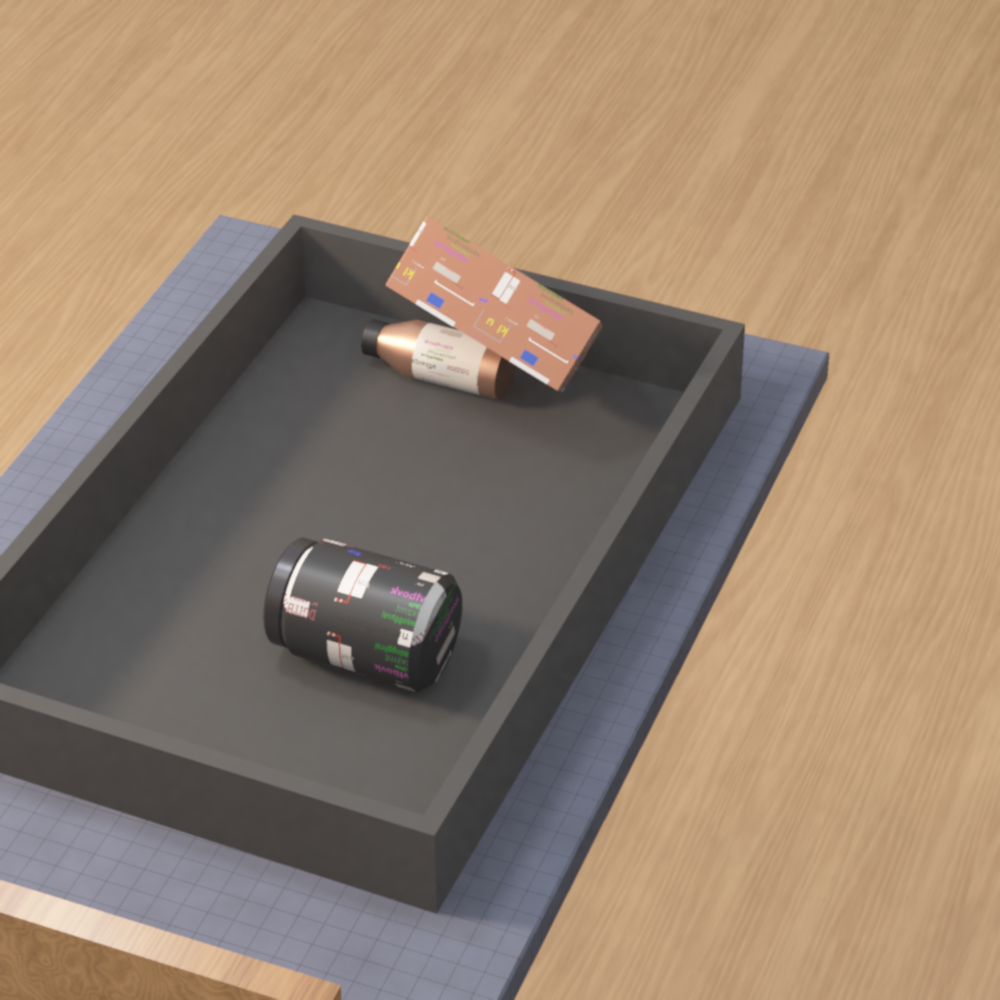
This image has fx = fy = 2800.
How far should the jaws open to grab the bottle? Answer: approx. 0.05 m
Measure the width of the jar from the image. Answer: approx. 0.09 m
How wide must the gripper open to fit around the box? Answer: approx. 0.06 m
I'd like the real length of the box, please. Answer: approx. 0.16 m
How long is the bottle at its longest point? Answer: approx. 0.13 m
What is the maximum extent of the jar? Answer: approx. 0.14 m
